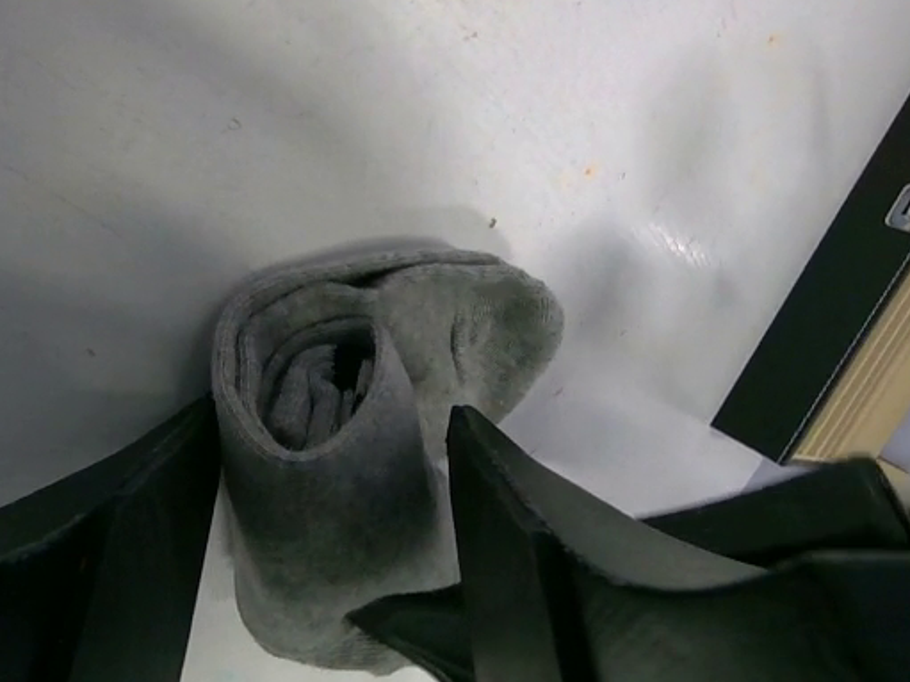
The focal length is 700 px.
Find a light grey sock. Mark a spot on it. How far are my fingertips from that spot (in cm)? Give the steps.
Where the fingertips would meet: pixel (332, 417), depth ~ 14.9 cm
Light grey sock: pixel (346, 360), depth ~ 15.2 cm
Ahead = object depth - fingertip depth = 15.2 - 14.9 = 0.3 cm
Right of the fingertips ~ 0.3 cm
Down from the fingertips ~ -1.2 cm
Straight-line distance = sqrt(ahead**2 + right**2 + down**2) = sqrt(0.3**2 + 0.3**2 + (-1.2)**2) = 1.3 cm
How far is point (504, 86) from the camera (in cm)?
16.7
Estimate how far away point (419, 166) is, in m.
0.160
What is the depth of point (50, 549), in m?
0.071
